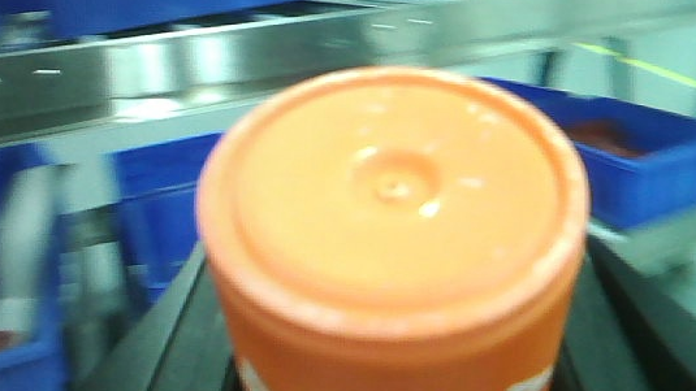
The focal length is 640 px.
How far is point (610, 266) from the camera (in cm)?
9.6
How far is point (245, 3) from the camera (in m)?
1.087
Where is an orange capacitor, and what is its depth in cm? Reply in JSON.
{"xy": [390, 208], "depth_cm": 7.8}
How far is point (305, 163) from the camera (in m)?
0.083
